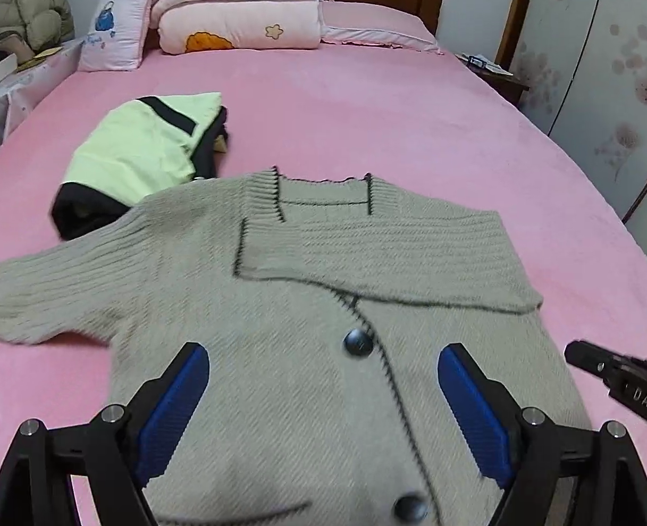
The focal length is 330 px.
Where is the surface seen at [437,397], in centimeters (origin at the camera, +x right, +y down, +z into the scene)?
(11.4, 13.4, 29.3)

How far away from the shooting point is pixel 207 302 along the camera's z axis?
1.126ft

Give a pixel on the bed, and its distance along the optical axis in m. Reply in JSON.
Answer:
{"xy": [428, 123], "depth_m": 0.738}

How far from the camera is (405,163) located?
0.60 meters

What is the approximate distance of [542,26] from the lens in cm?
125.4

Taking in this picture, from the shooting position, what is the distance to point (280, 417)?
0.884ft

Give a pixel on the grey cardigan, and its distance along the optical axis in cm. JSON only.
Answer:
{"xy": [300, 378], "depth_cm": 29.7}

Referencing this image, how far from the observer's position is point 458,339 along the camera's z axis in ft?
1.12

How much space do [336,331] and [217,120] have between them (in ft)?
1.32

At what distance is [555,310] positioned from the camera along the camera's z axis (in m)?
0.40

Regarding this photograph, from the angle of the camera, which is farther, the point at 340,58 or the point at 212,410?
the point at 340,58

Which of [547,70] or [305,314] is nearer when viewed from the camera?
[305,314]

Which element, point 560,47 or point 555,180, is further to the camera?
point 560,47

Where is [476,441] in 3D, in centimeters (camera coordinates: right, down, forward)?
(4.5, 5.2, 7.8)

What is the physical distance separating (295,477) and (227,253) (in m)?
0.27

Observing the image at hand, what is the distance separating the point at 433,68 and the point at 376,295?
117.8 centimetres

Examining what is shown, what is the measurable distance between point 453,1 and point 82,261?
2174 mm

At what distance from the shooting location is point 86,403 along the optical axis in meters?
0.25

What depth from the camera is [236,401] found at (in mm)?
275
